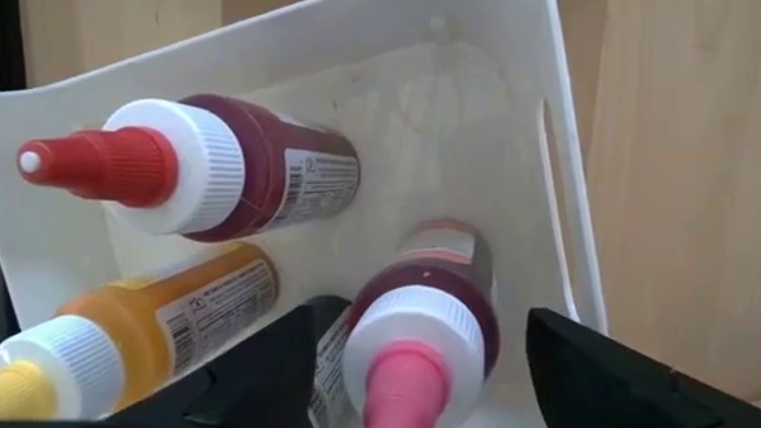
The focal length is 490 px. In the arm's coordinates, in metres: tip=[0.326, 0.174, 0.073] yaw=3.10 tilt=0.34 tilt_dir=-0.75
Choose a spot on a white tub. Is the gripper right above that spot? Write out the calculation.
White tub: pixel (522, 146)
Where the gripper would land: (420, 327)
Gap right in the picture ≈ 0.023 m
Gap up in the picture ≈ 0.045 m
Picture right, in the arm's axes = (cos(yaw), sin(yaw)) = (cos(3.10), sin(3.10)) = (-0.999, 0.042)
Picture up, in the arm's axes = (-sin(yaw), cos(yaw)) = (-0.042, -0.999)
Move = gap right × picture right + gap up × picture up = 0.023 × (-0.999, 0.042) + 0.045 × (-0.042, -0.999) = (-0.025, -0.044) m
Goal = tip + move = (0.326, 0.174) + (-0.025, -0.044) = (0.301, 0.130) m
Distance to move = √((-0.025)² + (-0.044)²) = 0.051 m
Lined up (within 0.02 m)? 0.051 ≥ 0.02, so no
